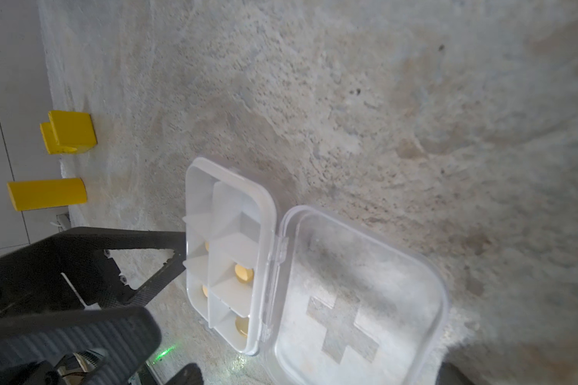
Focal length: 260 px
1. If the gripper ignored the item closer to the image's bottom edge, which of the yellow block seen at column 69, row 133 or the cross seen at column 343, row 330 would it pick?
the yellow block
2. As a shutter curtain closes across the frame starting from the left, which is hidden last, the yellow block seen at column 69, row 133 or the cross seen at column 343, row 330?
the cross
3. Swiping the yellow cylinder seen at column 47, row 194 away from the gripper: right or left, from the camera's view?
left
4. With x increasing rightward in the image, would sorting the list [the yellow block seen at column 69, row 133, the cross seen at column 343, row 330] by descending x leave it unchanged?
no
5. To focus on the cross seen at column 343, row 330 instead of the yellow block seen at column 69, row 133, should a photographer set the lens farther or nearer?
nearer
